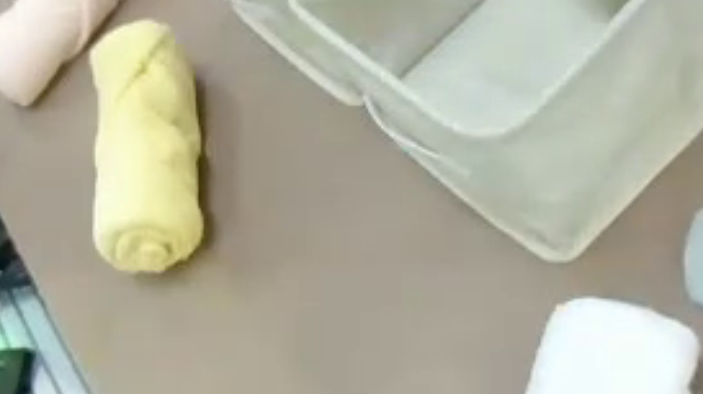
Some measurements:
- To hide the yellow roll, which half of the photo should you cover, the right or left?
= left
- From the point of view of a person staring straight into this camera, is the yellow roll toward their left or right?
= right
